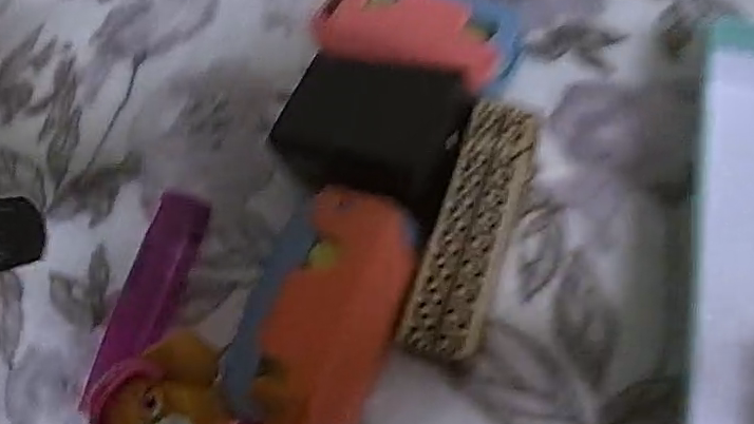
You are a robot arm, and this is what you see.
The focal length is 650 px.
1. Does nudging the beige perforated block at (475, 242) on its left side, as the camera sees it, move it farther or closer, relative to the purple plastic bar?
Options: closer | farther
farther
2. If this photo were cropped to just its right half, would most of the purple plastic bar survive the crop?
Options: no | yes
no
